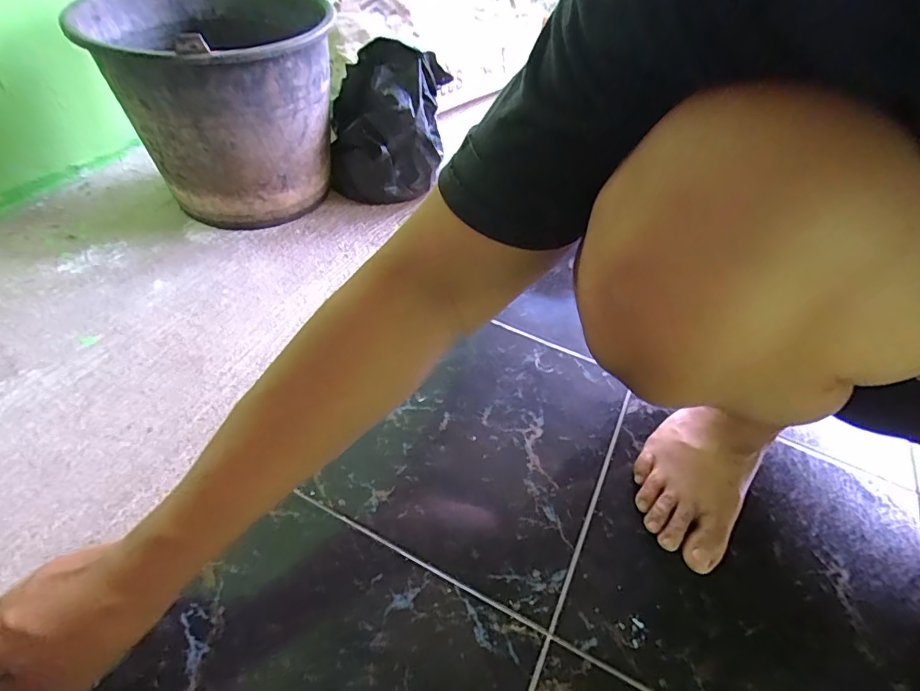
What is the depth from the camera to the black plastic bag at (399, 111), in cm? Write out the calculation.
Edge pixels: (390, 38), (390, 204)
Physical span across the view ≈ 25.1 cm
Span in the image = 204 - 38 = 166 px
Focal length ≈ 480 px
Depth = focal length · physical span / span in the image = 480 · 25.1 / 166 = 72.6 cm
